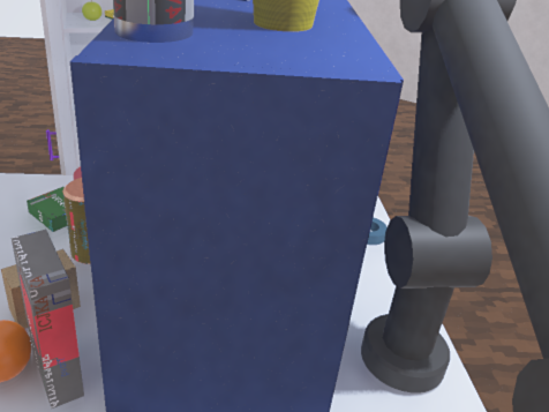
- Of the surface at (x=377, y=221) and the surface at (x=132, y=182), is the latter farther from the camera?
- No.
- What distance separates the box at (x=49, y=209) from the camera?
- 87.3 centimeters.
- Let me check the distance from the surface at (x=383, y=346) to the box at (x=49, y=209).
- 57.2 centimeters.
- Along the viewing direction, how far away is the surface at (x=383, y=346)?
- 68.5 centimeters.
